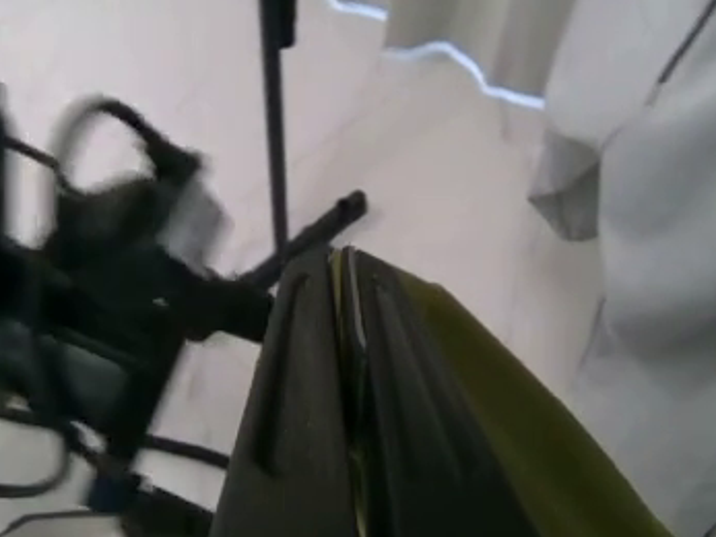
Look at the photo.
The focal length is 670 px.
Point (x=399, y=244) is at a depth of 1.184 metres.
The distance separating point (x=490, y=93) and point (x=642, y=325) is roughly 1.000 metres.
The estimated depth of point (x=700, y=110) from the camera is 0.414 metres.
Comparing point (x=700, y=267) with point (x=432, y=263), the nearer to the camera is point (x=700, y=267).
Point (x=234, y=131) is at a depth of 1.317 metres.
